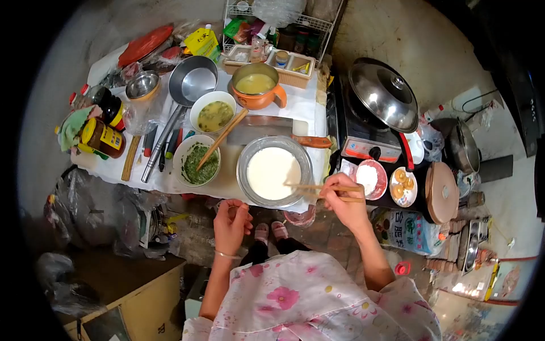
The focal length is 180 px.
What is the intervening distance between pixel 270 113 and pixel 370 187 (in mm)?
471

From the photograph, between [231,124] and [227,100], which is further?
[227,100]

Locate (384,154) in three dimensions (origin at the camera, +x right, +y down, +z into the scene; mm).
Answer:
(406, -97, 616)

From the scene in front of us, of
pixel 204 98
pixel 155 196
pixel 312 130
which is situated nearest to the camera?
pixel 204 98

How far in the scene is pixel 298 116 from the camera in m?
0.527

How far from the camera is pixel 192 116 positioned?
16.82 inches

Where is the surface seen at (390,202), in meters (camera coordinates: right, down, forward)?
(0.458, 0.104, 0.646)

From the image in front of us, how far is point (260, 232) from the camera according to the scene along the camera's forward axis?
1218 mm

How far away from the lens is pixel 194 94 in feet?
1.612

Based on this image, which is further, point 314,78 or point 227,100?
point 314,78

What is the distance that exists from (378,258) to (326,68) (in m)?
0.700

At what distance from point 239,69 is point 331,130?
0.414m

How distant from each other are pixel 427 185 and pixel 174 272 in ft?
5.412

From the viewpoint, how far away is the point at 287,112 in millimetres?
527

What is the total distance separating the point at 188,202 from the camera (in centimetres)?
119.1

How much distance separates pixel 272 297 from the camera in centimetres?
26.4

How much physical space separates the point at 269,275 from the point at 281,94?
46.3cm

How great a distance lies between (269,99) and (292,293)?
0.497m

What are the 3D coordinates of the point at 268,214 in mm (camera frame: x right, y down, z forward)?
(-113, 261, 1265)

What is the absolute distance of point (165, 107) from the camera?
17.68 inches

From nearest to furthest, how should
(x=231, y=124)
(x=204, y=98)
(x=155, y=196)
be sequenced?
(x=231, y=124)
(x=204, y=98)
(x=155, y=196)

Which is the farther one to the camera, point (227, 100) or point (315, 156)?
point (315, 156)

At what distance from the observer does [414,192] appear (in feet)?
2.120
